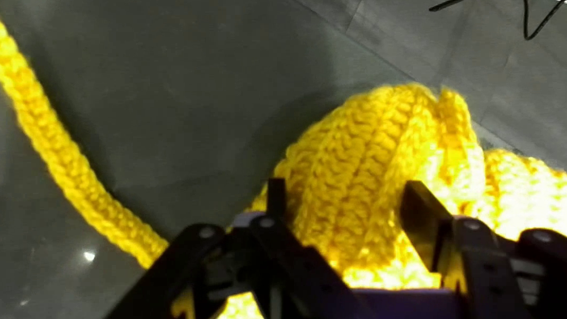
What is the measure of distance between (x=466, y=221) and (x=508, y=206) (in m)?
0.05

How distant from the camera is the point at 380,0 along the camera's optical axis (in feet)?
4.06

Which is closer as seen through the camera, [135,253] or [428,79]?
[135,253]

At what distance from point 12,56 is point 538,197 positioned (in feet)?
0.72

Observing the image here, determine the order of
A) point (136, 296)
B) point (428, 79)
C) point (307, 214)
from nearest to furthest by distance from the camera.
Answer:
point (136, 296)
point (307, 214)
point (428, 79)

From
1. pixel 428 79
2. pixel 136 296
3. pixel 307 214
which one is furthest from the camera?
pixel 428 79

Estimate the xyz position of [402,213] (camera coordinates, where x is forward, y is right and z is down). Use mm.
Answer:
(163, 50, 23)

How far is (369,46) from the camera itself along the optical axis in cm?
123.6

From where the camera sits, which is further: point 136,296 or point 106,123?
point 106,123

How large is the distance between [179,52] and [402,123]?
98 mm

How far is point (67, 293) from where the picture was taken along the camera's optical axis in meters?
0.16

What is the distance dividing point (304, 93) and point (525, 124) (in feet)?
5.06

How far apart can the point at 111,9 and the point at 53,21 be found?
0.02 meters

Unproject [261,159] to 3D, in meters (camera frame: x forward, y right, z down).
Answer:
(0.181, -0.010, 0.000)

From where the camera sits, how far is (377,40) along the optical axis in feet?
4.08

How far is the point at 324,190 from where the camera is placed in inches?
5.81

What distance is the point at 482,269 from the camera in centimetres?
9.6

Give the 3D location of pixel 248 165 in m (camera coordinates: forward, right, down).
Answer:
(0.179, -0.016, 0.003)

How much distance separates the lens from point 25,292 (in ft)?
0.50

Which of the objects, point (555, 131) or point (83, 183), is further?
point (555, 131)

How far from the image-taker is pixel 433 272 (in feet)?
0.45

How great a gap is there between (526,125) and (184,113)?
1.60 meters

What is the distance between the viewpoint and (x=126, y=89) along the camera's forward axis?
160 mm
